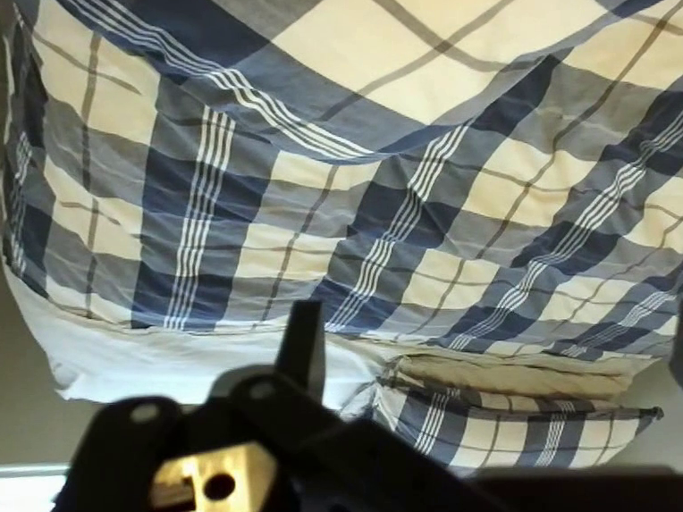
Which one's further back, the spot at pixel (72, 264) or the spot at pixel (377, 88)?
The spot at pixel (72, 264).
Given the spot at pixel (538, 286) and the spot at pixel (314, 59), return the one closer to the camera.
The spot at pixel (314, 59).
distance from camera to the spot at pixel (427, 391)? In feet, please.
5.0 ft.
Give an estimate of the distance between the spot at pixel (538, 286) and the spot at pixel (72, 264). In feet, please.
2.7 ft.
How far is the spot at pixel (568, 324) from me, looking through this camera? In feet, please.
4.5 ft.
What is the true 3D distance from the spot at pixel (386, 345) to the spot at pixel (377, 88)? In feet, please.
3.5 ft.
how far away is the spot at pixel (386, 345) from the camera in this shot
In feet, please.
4.8 ft.
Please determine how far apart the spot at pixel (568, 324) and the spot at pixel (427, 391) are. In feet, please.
1.2 ft.
